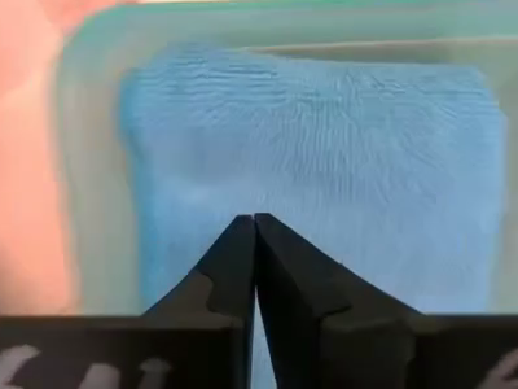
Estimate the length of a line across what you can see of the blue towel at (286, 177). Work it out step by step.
Physical size ≈ 12.9 cm
Edges: (133, 173), (504, 183)
Size in the image = √((504 - 133)² + (183 - 173)²) = 371 px
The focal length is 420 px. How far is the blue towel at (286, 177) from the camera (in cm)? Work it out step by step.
Depth = focal length · physical size / size in the image = 420 · 12.9 / 371 = 14.6 cm
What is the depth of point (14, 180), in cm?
16.8
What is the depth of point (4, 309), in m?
0.183
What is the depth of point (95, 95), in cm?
15.7
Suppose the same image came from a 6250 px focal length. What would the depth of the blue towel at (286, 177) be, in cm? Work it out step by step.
Depth = focal length · physical size / size in the image = 6250 · 12.9 / 371 = 217.3 cm
